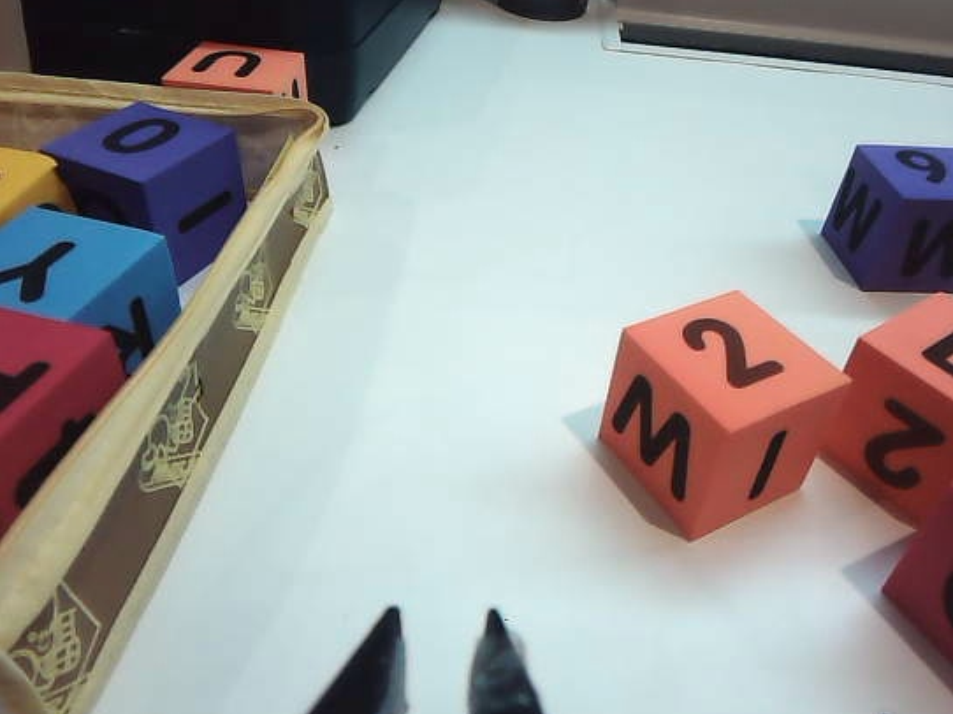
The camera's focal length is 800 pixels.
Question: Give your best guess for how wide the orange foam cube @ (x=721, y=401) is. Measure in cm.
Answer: That'd be about 6.8 cm.

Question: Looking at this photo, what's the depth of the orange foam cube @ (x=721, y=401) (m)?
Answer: 0.229 m.

